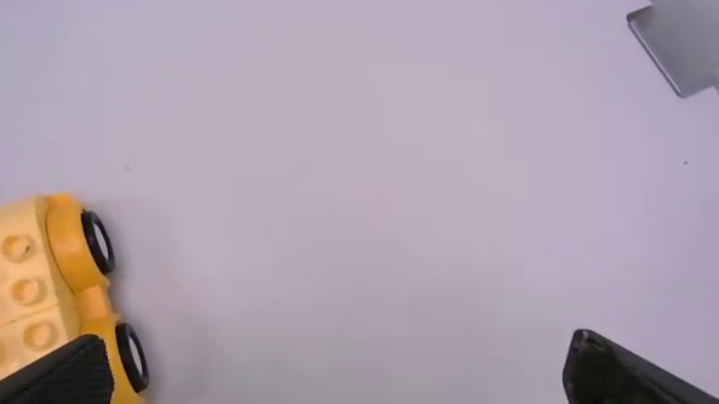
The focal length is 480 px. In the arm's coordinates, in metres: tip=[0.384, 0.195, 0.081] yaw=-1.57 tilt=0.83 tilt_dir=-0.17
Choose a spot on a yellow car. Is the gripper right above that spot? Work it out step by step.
Yellow car: at (28, 263)
Where the gripper would land: (286, 363)
Error right in the picture ≈ -0.094 m
Error up in the picture ≈ 0.033 m
Picture right, in the arm's axes = (cos(yaw), sin(yaw)) = (cos(-1.57), sin(-1.57)) = (0.001, -1.000)
Picture up, in the arm's axes = (-sin(yaw), cos(yaw)) = (1.000, 0.001)
Move = error right × picture right + error up × picture up = -0.094 × (0.001, -1.000) + 0.033 × (1.000, 0.001) = (0.033, 0.094) m
Goal = tip + move = (0.384, 0.195) + (0.033, 0.094) = (0.417, 0.289) m
Distance to move = √(0.033² + 0.094²) = 0.100 m
Lined up (within 0.02 m)? 0.100 ≥ 0.02, so no
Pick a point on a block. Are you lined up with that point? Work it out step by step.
Block: at (0, 273)
Where the gripper would land: (286, 363)
Error right in the picture ≈ -0.102 m
Error up in the picture ≈ 0.029 m
Picture right, in the arm's axes = (cos(yaw), sin(yaw)) = (cos(-1.57), sin(-1.57)) = (0.001, -1.000)
Picture up, in the arm's axes = (-sin(yaw), cos(yaw)) = (1.000, 0.001)
Move = error right × picture right + error up × picture up = -0.102 × (0.001, -1.000) + 0.029 × (1.000, 0.001) = (0.029, 0.102) m
Goal = tip + move = (0.384, 0.195) + (0.029, 0.102) = (0.413, 0.297) m
Distance to move = √(0.029² + 0.102²) = 0.106 m
Lined up (within 0.02 m)? 0.106 ≥ 0.02, so no
